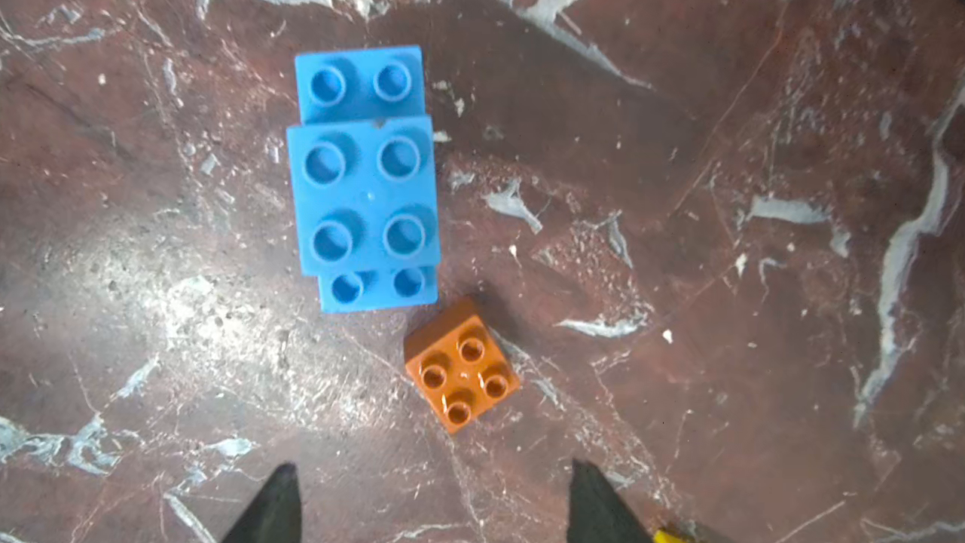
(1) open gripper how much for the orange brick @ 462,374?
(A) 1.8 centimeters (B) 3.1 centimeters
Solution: B
